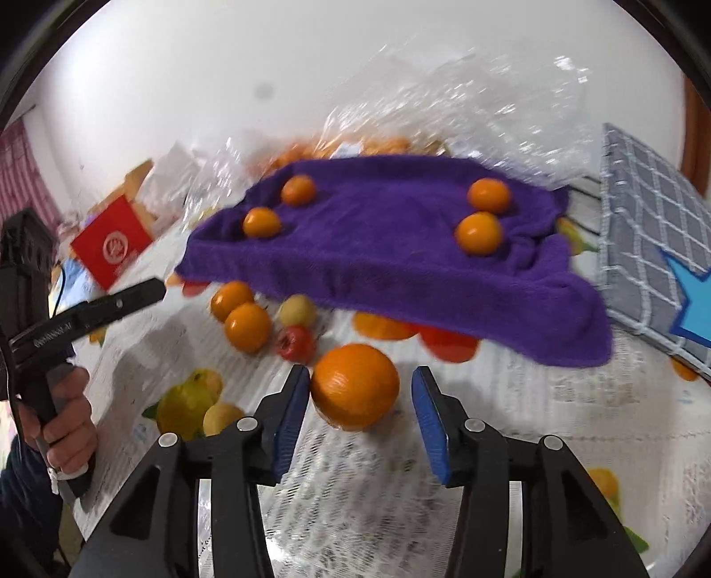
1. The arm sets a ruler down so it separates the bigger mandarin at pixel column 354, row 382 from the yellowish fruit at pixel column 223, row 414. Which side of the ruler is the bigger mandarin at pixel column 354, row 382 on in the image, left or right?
right
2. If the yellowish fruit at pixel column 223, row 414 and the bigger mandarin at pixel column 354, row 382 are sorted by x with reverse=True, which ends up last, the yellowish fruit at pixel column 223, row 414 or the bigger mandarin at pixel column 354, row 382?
the yellowish fruit
